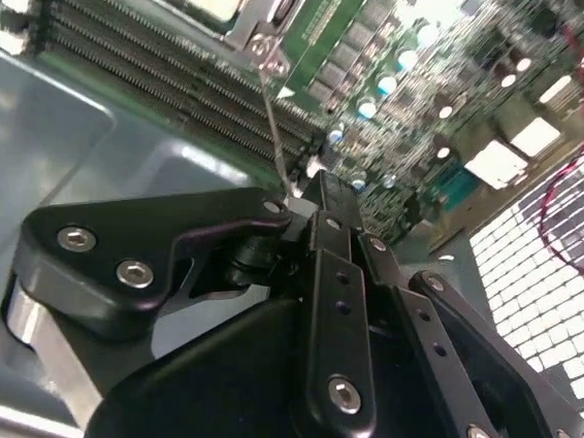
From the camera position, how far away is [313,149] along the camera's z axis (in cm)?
20.5

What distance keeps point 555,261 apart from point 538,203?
3.1 centimetres

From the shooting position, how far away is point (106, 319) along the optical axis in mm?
69

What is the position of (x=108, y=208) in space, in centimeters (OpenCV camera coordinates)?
(-3.7, -0.2, 8.3)

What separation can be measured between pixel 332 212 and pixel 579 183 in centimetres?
10.4

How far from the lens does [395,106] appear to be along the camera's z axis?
199 mm

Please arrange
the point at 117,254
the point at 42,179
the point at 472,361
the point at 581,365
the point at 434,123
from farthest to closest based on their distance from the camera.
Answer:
the point at 434,123 → the point at 42,179 → the point at 581,365 → the point at 472,361 → the point at 117,254

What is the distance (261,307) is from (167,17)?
0.15 metres

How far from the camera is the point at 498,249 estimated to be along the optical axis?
0.18 m

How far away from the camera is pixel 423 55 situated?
18.1 cm

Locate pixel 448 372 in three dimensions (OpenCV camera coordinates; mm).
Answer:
(30, 30, 79)

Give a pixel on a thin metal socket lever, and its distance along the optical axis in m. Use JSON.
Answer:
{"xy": [270, 124], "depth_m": 0.211}

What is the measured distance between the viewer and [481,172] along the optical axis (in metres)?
0.18

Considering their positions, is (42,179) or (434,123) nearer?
(42,179)

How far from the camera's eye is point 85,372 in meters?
0.07

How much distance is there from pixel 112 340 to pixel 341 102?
0.527ft

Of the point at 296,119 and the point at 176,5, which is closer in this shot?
the point at 176,5

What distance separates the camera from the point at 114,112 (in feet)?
0.69
